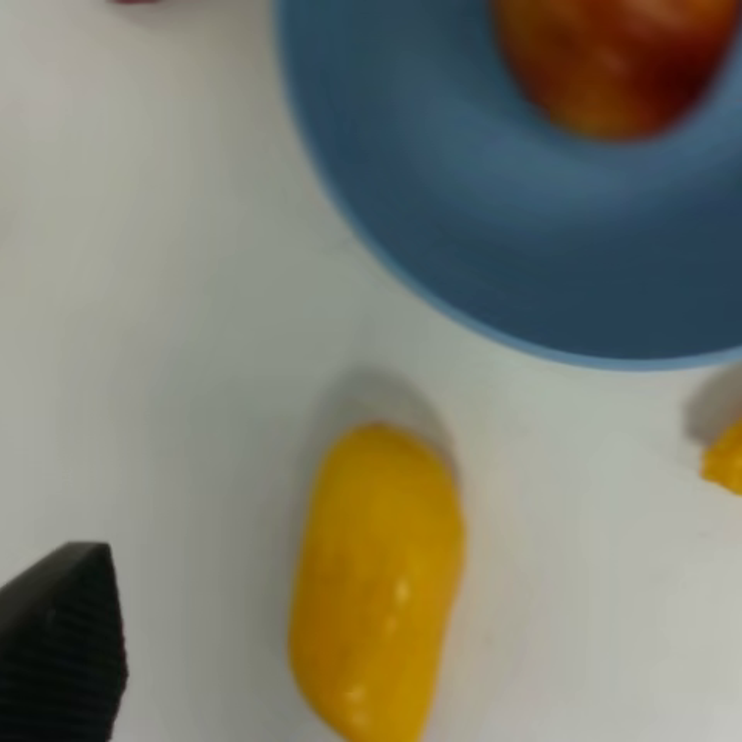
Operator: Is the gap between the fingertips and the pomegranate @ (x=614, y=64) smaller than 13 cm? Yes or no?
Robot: No.
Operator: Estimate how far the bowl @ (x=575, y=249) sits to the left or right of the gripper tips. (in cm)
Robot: Right 4.1 cm.
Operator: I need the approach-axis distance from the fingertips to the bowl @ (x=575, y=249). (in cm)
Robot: 21.7 cm.
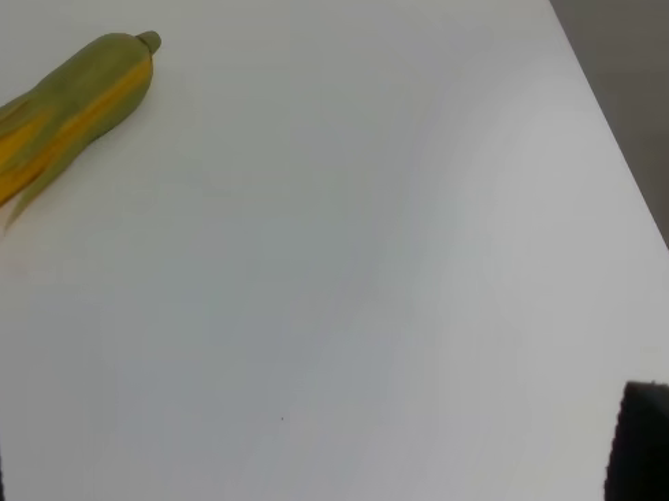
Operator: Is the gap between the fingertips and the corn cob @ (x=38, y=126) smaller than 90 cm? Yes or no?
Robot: Yes.
